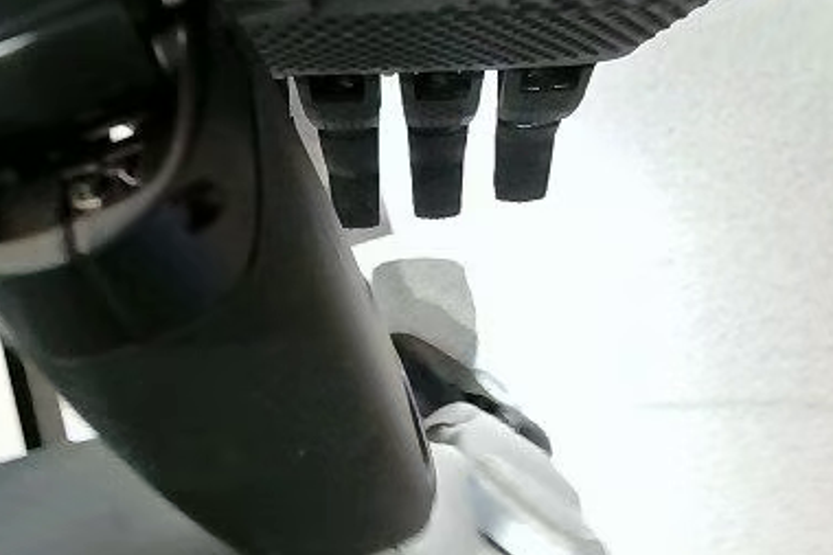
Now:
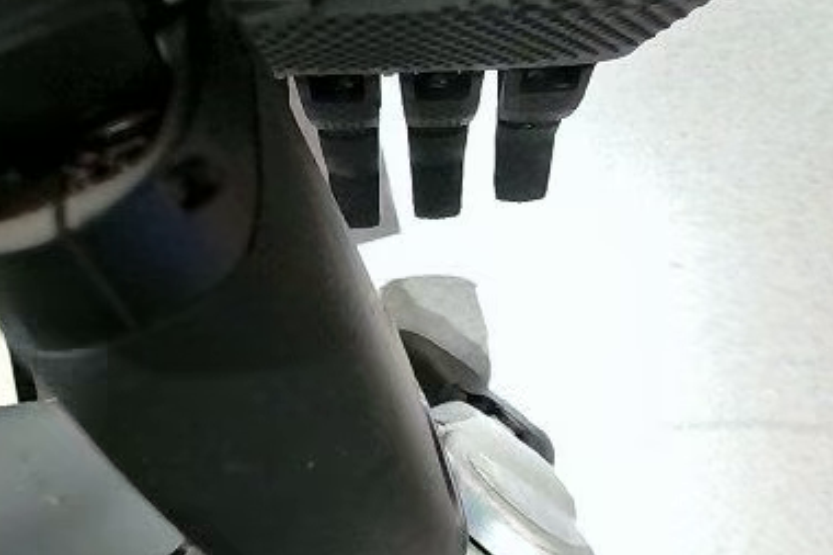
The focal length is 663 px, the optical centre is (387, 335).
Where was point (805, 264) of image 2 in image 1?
[794, 258]
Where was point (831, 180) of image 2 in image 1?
[817, 175]
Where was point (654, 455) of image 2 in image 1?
[651, 449]
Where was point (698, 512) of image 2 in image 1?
[695, 504]
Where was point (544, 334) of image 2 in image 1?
[540, 333]
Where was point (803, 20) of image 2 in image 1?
[786, 17]
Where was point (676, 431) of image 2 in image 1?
[672, 425]
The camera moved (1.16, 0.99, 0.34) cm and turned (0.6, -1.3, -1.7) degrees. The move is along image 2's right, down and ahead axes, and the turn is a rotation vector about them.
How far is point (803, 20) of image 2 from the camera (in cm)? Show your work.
Match in image 1: (786, 17)
Lens distortion: small
Corrected for the turn = (786, 17) rotated by (-0.6, 1.3, 1.7) degrees = (814, 33)
Disparity in y = 33 − 20 = 13 px
Pixels from centre = 33 − 335 = -302 px
Depth = (focal length × move down − pixels from centre × move ahead) / disparity = (663 × 0.99 − (-302) × 0.34) / 13 = (656.37 − (-102.68)) / 13 = 759.05 / 13 = 58.4 cm
